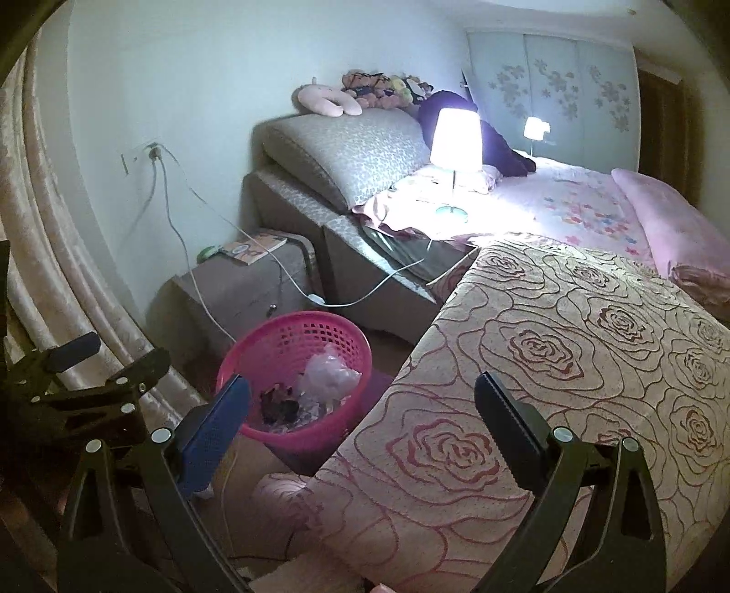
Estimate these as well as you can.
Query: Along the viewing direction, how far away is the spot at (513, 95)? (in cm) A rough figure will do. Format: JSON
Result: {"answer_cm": 235}
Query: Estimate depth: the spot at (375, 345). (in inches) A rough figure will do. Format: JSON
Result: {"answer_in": 43}
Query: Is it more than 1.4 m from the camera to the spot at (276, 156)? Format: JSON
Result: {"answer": false}
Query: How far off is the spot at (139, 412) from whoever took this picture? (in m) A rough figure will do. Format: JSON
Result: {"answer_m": 0.09}
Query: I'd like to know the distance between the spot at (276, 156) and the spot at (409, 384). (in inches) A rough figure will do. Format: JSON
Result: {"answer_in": 44}
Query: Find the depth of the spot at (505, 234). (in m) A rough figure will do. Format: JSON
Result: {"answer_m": 0.74}
